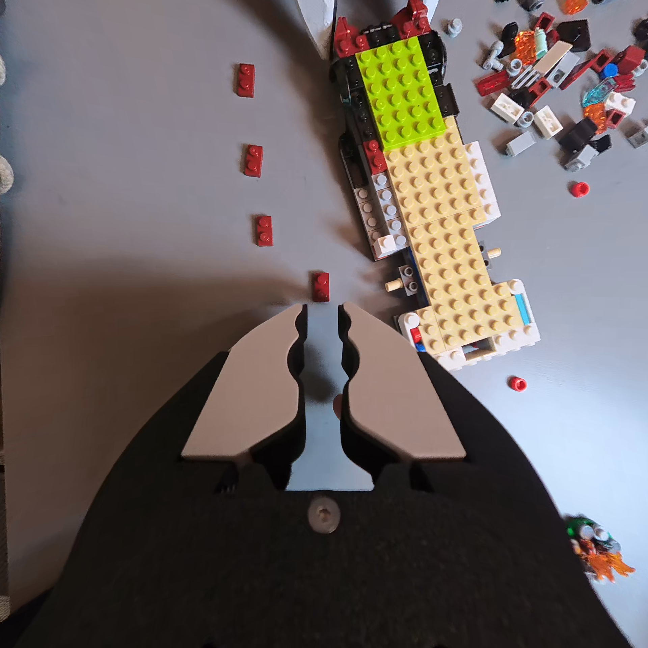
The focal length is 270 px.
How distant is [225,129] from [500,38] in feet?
0.55

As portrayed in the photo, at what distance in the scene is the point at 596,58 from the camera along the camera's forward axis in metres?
0.15

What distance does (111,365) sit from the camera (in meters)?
0.15

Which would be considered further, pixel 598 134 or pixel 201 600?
pixel 598 134

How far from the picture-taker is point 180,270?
0.499 feet

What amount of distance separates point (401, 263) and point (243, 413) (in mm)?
121

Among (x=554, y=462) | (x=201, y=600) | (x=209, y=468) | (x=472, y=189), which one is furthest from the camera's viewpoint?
(x=554, y=462)

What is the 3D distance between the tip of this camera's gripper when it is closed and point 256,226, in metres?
0.06

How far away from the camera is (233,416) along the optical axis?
2.85 inches

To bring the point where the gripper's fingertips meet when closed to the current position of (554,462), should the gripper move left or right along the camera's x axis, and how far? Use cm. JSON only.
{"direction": "right", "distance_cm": 13.4}

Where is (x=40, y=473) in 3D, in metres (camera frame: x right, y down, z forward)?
(-0.154, 0.081, 0.148)

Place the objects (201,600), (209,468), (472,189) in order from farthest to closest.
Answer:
(472,189) → (209,468) → (201,600)

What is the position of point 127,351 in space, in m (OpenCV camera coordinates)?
(-0.109, 0.015, 0.151)

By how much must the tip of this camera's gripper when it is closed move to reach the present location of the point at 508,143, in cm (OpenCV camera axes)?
(10.3, -9.3, 0.8)

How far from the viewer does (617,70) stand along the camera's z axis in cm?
15.6

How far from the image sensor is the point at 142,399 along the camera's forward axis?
0.15m

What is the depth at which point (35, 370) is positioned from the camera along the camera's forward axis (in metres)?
0.15

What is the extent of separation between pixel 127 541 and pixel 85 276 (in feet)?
0.50

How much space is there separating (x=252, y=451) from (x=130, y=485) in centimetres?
2.5

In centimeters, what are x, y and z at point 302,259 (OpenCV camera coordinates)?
(-1.2, -3.7, 15.4)

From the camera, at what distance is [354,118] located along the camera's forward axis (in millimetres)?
136

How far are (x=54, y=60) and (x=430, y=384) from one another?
25.3 cm

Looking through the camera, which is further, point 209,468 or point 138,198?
point 138,198

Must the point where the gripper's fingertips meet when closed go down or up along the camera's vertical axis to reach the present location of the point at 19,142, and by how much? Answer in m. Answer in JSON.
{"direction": "up", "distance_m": 0.091}

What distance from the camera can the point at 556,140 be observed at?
0.16m

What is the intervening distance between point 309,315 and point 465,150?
11.7cm

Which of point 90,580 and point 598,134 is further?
point 598,134
